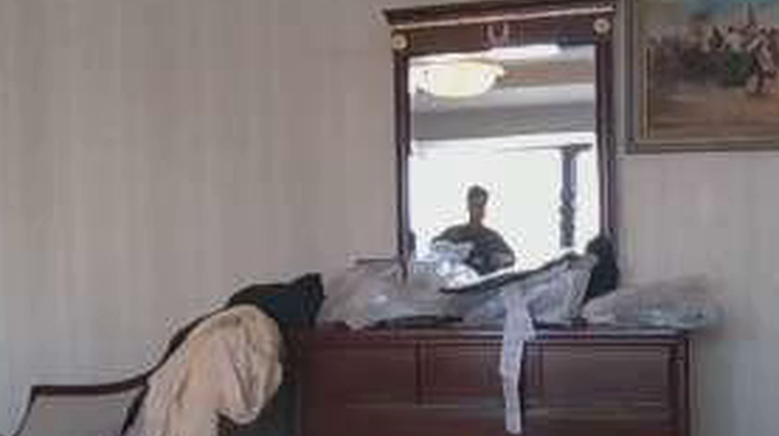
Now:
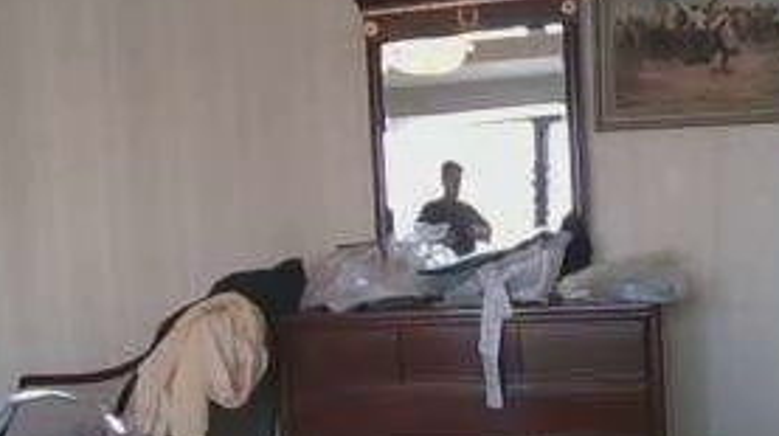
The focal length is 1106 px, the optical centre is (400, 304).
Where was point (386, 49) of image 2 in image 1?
[414, 66]
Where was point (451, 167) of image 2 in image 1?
[477, 192]
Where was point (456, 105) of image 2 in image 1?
[484, 130]
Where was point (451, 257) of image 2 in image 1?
[474, 277]
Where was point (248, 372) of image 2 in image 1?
[261, 387]
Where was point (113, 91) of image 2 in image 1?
[137, 100]
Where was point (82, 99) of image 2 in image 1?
[106, 108]
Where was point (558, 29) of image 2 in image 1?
[590, 51]
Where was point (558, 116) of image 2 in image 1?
[587, 144]
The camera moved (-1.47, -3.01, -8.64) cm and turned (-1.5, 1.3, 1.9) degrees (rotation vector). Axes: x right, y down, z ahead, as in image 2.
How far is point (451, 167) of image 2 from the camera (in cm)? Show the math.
Match in image 1: (477, 192)
Lens distortion: small
Without the rotation = (477, 192) rotated by (1.5, -1.3, -1.9) degrees = (448, 161)
Parallax in y = 161 - 167 = -6 px, too small to triangulate
Depth by eye ≈ 368.1 cm
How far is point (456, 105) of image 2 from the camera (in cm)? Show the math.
Match in image 1: (484, 130)
Lens distortion: small
Without the rotation = (484, 130) rotated by (1.5, -1.3, -1.9) degrees = (453, 98)
Parallax in y = 98 - 105 = -7 px, too small to triangulate
Depth by eye ≈ 365.7 cm
